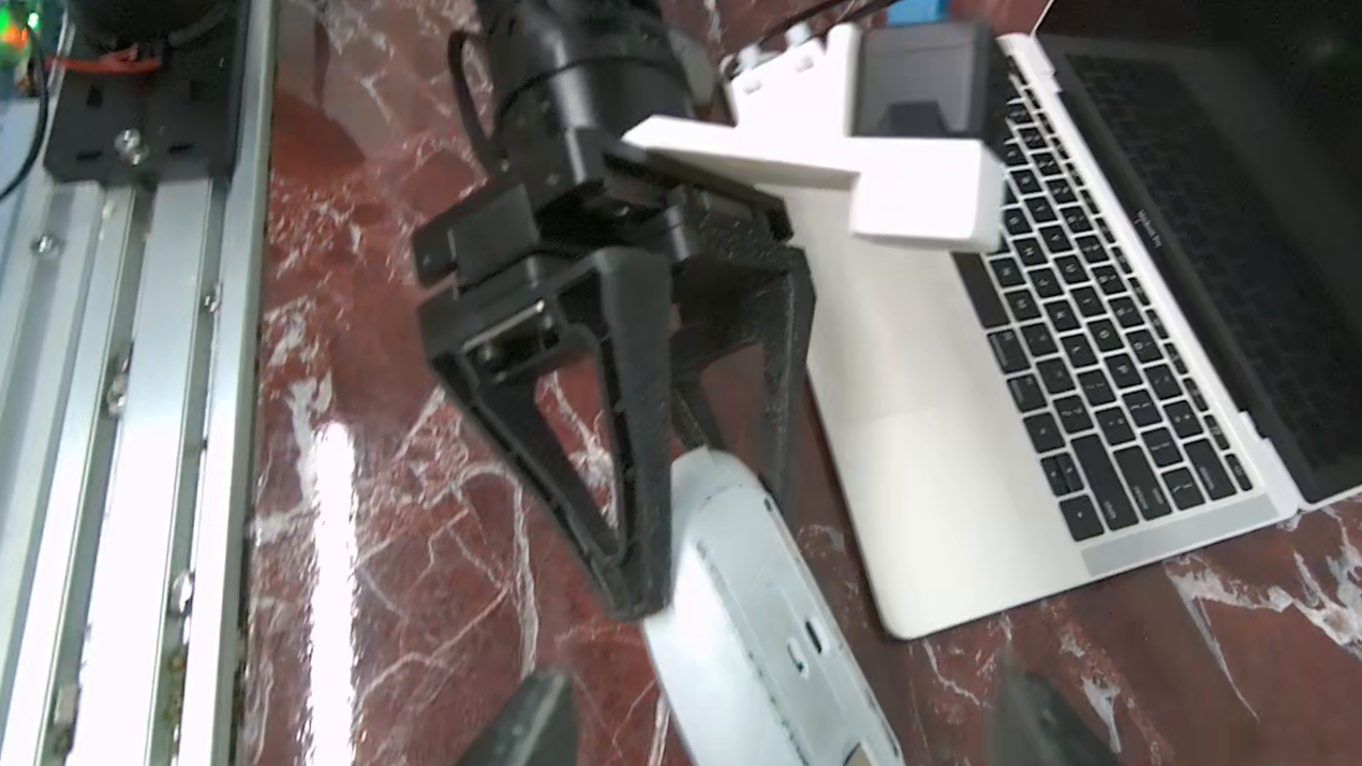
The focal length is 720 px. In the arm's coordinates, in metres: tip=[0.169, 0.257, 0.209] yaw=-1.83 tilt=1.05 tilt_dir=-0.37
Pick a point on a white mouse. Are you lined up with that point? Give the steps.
White mouse: pixel (782, 727)
Where the gripper would land, going straight down: (713, 747)
Gap right in the picture ≈ 0.015 m
Gap up in the picture ≈ 0.004 m
Picture right, in the arm's axes = (cos(yaw), sin(yaw)) = (cos(-1.83), sin(-1.83)) = (-0.256, -0.967)
Picture up, in the arm's axes = (-sin(yaw), cos(yaw)) = (0.967, -0.256)
Move = gap right * picture right + gap up * picture up = 0.015 * (-0.256, -0.967) + 0.004 * (0.967, -0.256) = (0.000, -0.016) m
Goal = tip + move = (0.169, 0.257) + (0.000, -0.016) = (0.169, 0.241) m
Distance to move = sqrt(0.000^2 + (-0.016)^2) = 0.016 m
Lined up (within 0.02 m)? 0.016 < 0.02, so yes
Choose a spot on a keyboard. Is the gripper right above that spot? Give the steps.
Keyboard: pixel (1125, 432)
Where the gripper would land, going straight down: (713, 747)
Gap right in the picture ≈ 0.201 m
Gap up in the picture ≈ 0.131 m
Picture right, in the arm's axes = (cos(yaw), sin(yaw)) = (cos(-1.83), sin(-1.83)) = (-0.256, -0.967)
Picture up, in the arm's axes = (-sin(yaw), cos(yaw)) = (0.967, -0.256)
Move = gap right * picture right + gap up * picture up = 0.201 * (-0.256, -0.967) + 0.131 * (0.967, -0.256) = (0.075, -0.228) m
Goal = tip + move = (0.169, 0.257) + (0.075, -0.228) = (0.244, 0.029) m
Distance to move = sqrt(0.075^2 + (-0.228)^2) = 0.240 m
Lined up (within 0.02 m)? 0.240 >= 0.02, so no
